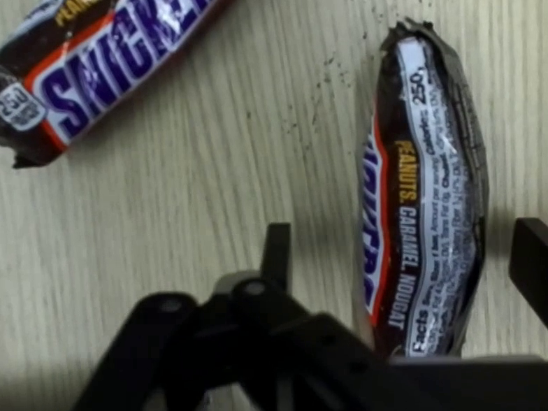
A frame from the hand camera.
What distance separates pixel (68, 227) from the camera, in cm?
18.0 cm
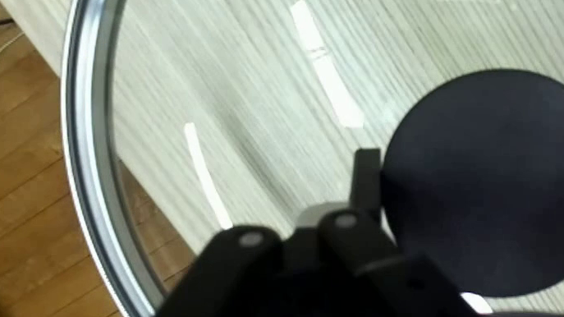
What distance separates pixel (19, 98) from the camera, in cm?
113.2 cm
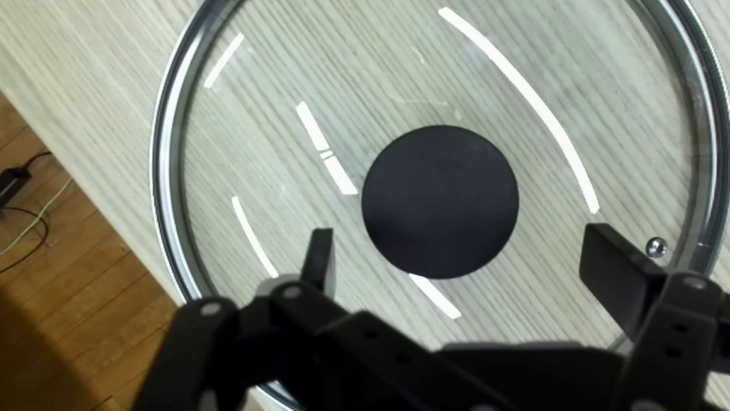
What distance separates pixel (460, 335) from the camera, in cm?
24.7 cm
